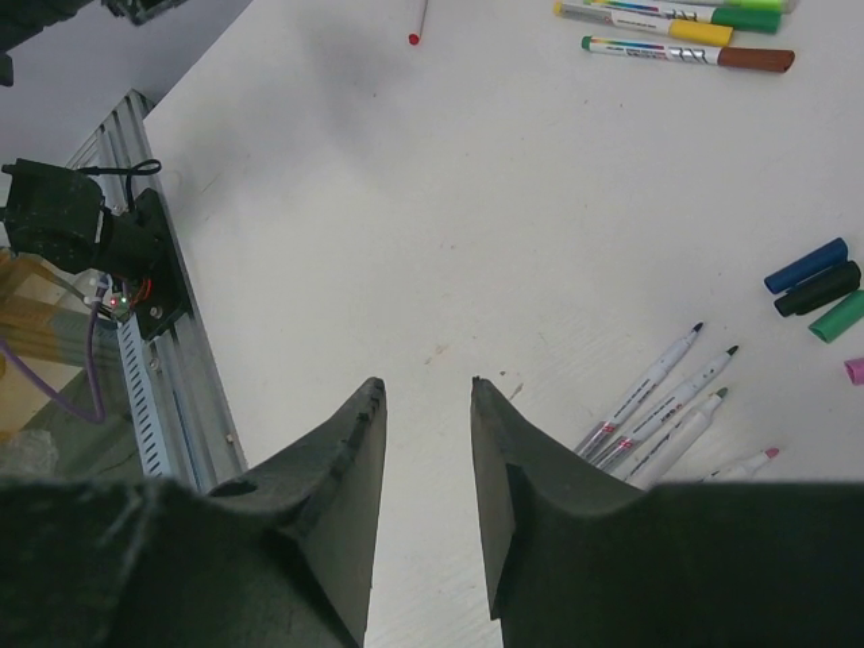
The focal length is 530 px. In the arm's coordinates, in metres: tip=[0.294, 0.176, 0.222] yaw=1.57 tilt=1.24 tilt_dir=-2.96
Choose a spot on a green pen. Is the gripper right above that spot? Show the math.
Green pen: pixel (763, 20)
Where the gripper would land: (587, 448)
Error right in the picture ≈ 0.137 m
Error up in the picture ≈ 0.259 m
Picture right, in the arm's axes = (cos(yaw), sin(yaw)) = (cos(1.57), sin(1.57)) = (0.001, 1.000)
Picture up, in the arm's axes = (-sin(yaw), cos(yaw)) = (-1.000, 0.001)
Move = error right × picture right + error up × picture up = 0.137 × (0.001, 1.000) + 0.259 × (-1.000, 0.001) = (-0.259, 0.137) m
Target = tip + move = (0.294, 0.176) + (-0.259, 0.137) = (0.035, 0.313) m
Length of the move = √((-0.259)² + 0.137²) = 0.293 m
Lined up (within 0.02 m)? 0.293 ≥ 0.02, so no
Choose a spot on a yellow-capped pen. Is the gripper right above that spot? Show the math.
Yellow-capped pen: pixel (709, 34)
Where the gripper would land: (587, 448)
Error right in the picture ≈ 0.108 m
Error up in the picture ≈ 0.264 m
Picture right, in the arm's axes = (cos(yaw), sin(yaw)) = (cos(1.57), sin(1.57)) = (0.001, 1.000)
Picture up, in the arm's axes = (-sin(yaw), cos(yaw)) = (-1.000, 0.001)
Move = error right × picture right + error up × picture up = 0.108 × (0.001, 1.000) + 0.264 × (-1.000, 0.001) = (-0.264, 0.108) m
Target = tip + move = (0.294, 0.176) + (-0.264, 0.108) = (0.030, 0.284) m
Length of the move = √((-0.264)² + 0.108²) = 0.285 m
Lined up (within 0.02 m)? 0.285 ≥ 0.02, so no
